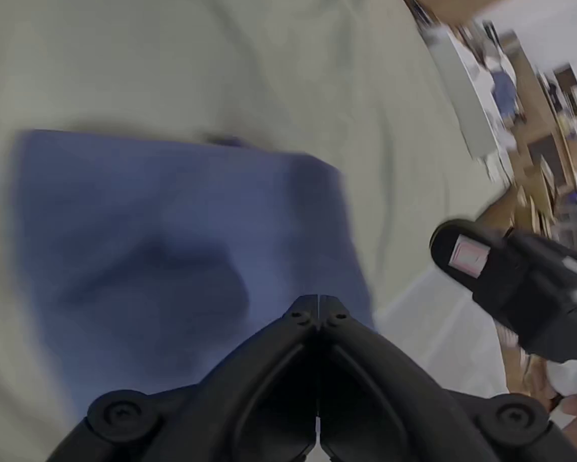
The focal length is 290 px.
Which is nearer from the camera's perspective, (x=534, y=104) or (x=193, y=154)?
(x=193, y=154)

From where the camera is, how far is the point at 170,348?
144 millimetres

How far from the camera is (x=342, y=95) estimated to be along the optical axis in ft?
0.897

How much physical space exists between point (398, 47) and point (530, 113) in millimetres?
1286

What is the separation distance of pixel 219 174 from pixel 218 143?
1.34 inches

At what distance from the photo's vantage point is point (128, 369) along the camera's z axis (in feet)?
0.432

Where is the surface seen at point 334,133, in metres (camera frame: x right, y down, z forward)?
(0.043, -0.091, 0.257)

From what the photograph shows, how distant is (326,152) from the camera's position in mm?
246

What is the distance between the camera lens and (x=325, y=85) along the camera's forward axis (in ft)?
0.853

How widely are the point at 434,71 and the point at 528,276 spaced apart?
52.9 cm

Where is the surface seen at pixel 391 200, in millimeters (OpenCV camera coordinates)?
(111, -31, 294)

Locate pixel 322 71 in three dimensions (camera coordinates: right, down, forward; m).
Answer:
(0.032, -0.163, 0.262)

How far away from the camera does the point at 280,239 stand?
0.192 metres

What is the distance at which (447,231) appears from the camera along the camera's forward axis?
0.486ft

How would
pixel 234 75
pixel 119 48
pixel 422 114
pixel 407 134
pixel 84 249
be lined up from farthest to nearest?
pixel 422 114, pixel 407 134, pixel 234 75, pixel 119 48, pixel 84 249

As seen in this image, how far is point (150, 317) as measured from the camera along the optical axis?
5.56 inches

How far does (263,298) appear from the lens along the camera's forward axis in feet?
0.594

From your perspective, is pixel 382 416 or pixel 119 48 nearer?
pixel 382 416

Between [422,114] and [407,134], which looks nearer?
[407,134]

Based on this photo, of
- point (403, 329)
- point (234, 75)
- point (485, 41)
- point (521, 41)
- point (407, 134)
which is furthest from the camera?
point (521, 41)

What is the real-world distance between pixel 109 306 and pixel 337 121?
0.243m

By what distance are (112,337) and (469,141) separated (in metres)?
0.634

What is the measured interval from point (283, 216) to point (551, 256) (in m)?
0.167
